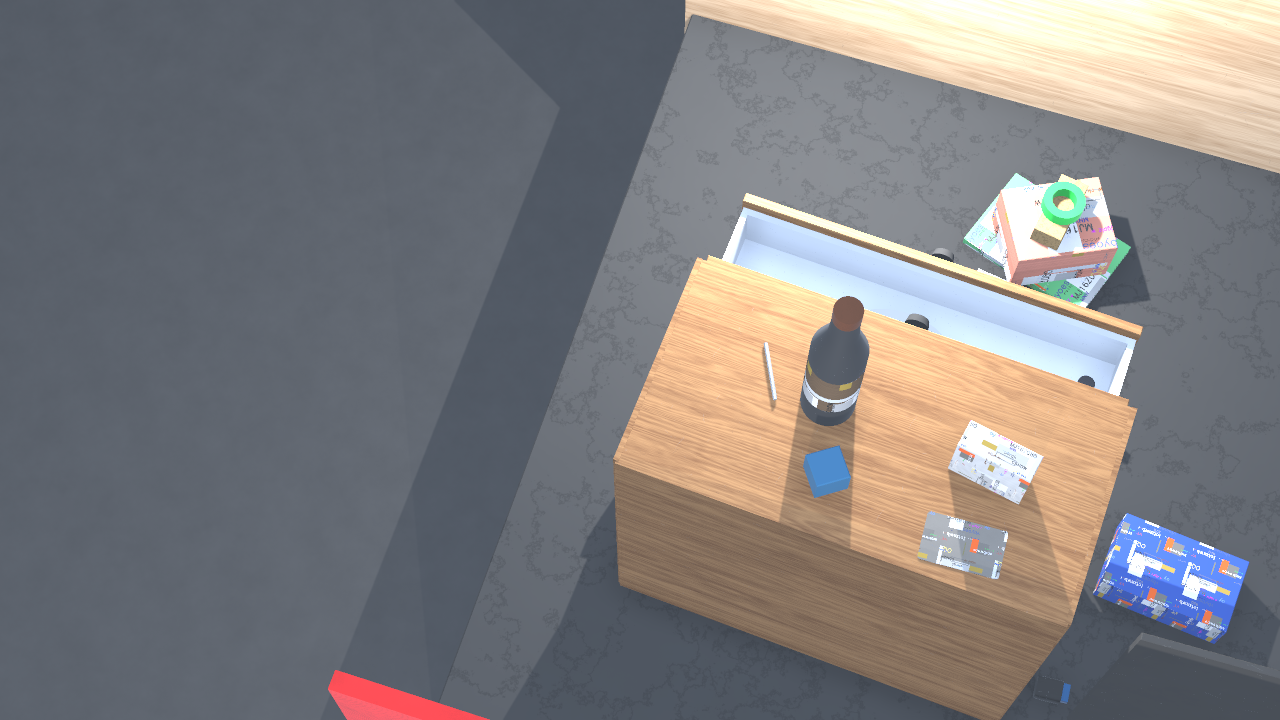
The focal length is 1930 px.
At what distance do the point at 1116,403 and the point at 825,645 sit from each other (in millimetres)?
503

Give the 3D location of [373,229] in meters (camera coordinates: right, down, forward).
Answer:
(-0.473, -0.232, 3.424)

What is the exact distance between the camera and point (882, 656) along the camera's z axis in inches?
90.87

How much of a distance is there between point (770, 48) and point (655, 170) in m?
0.259

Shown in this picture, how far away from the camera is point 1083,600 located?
2.450 m

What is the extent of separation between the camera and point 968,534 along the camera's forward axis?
6.609 feet

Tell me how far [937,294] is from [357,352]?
1339 millimetres

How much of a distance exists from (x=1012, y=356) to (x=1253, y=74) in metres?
0.561

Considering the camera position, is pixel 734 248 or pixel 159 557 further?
pixel 159 557

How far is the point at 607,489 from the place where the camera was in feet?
8.238

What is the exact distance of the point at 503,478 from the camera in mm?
3238

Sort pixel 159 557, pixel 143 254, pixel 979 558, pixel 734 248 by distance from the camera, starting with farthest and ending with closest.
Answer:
pixel 143 254 > pixel 159 557 > pixel 734 248 > pixel 979 558

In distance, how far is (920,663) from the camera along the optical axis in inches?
89.60

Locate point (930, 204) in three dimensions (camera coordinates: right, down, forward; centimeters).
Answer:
(40.3, -21.6, 267.5)

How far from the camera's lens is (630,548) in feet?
7.550

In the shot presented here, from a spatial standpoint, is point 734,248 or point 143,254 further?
point 143,254

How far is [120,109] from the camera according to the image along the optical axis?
3523 millimetres
